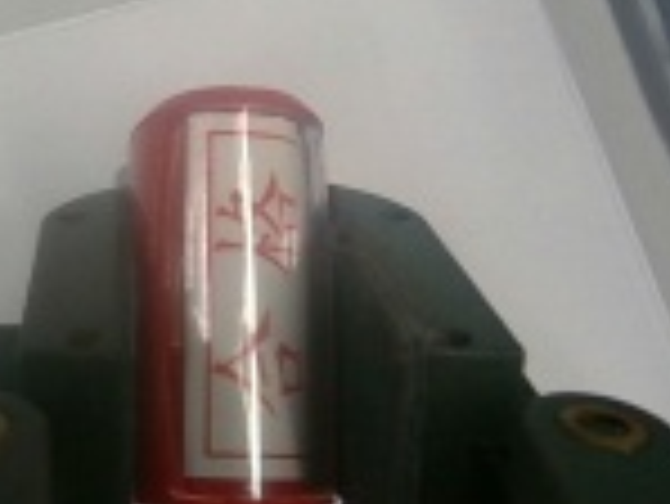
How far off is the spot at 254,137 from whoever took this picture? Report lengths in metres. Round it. Around 0.09 metres.
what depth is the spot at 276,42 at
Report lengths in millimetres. Roughly 144 millimetres.
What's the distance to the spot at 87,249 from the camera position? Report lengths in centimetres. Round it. I'd say 9 centimetres.
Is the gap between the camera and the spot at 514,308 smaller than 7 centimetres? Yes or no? No
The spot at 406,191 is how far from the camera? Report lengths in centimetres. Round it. It's about 14 centimetres away.
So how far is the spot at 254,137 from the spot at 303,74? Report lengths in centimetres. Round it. Somewhere around 5 centimetres.
